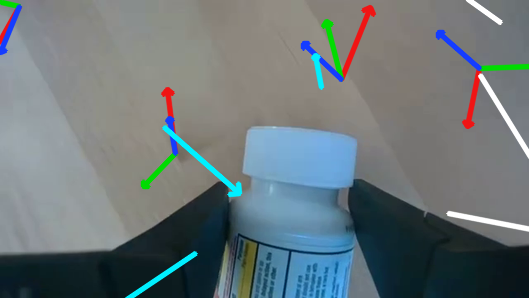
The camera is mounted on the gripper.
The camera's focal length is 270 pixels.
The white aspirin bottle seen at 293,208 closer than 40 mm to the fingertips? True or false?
true
